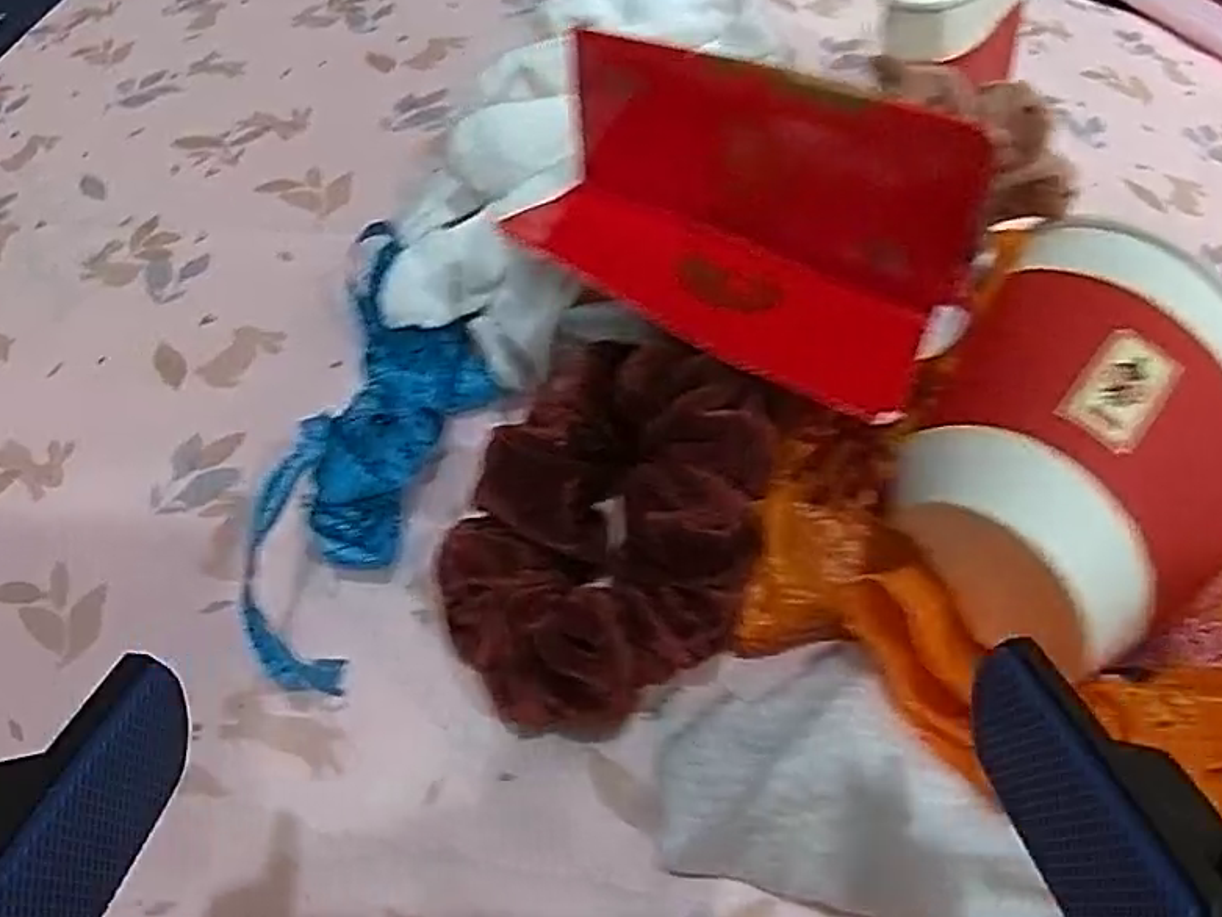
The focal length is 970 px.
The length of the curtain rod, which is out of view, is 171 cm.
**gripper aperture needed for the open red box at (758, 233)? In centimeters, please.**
5.7 centimeters.

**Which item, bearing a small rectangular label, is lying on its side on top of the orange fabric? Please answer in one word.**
Cup

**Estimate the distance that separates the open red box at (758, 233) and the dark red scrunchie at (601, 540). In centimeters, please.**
7.8 centimeters.

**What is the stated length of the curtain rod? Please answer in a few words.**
171 cm

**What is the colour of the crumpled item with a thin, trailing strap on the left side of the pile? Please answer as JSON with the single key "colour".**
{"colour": "blue"}

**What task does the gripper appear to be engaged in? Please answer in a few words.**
Picking up or sorting cluttered items

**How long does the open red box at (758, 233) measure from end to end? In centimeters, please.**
9.2 centimeters.

